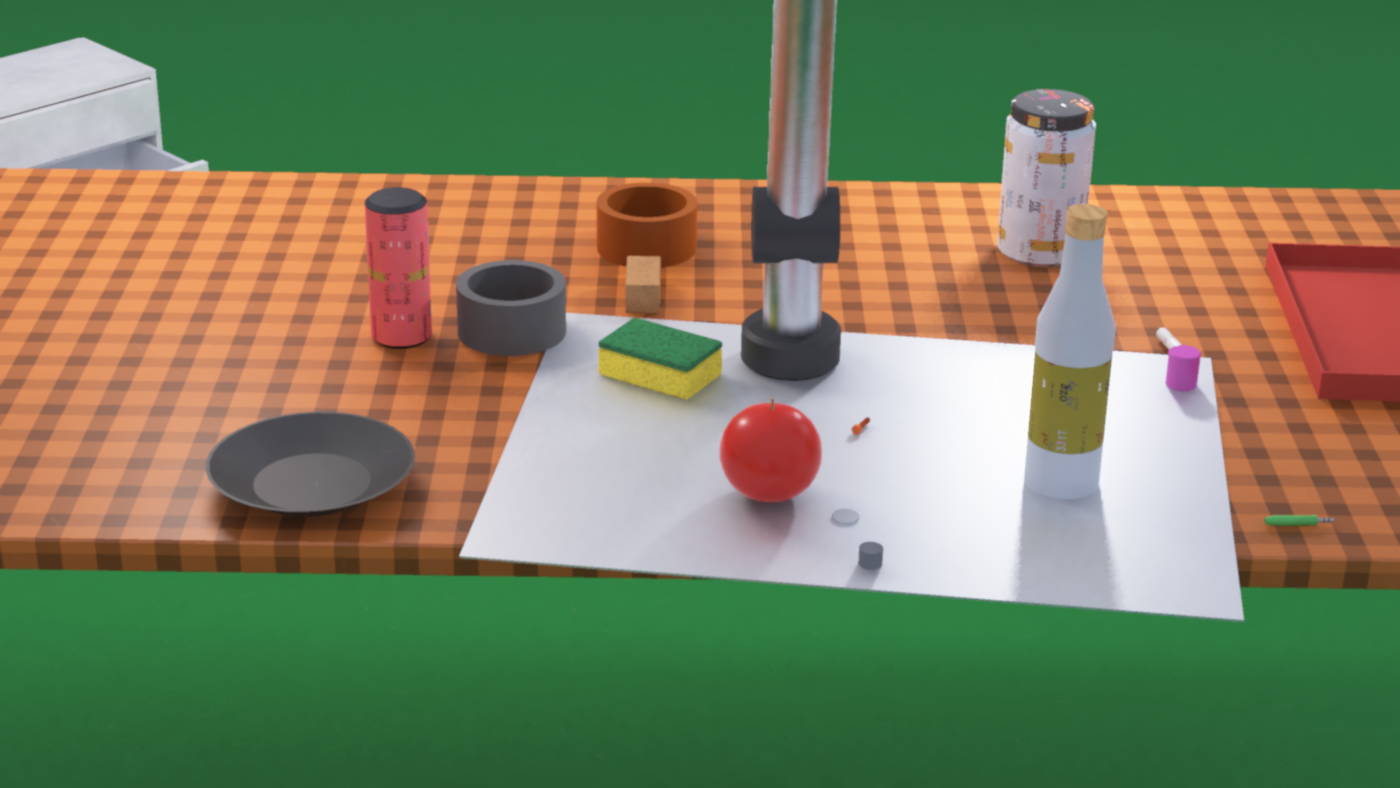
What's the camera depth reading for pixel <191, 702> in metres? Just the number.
2.78
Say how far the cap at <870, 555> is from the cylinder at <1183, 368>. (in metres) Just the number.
0.41
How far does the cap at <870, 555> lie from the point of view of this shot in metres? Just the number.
1.80
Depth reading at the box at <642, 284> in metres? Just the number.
2.19
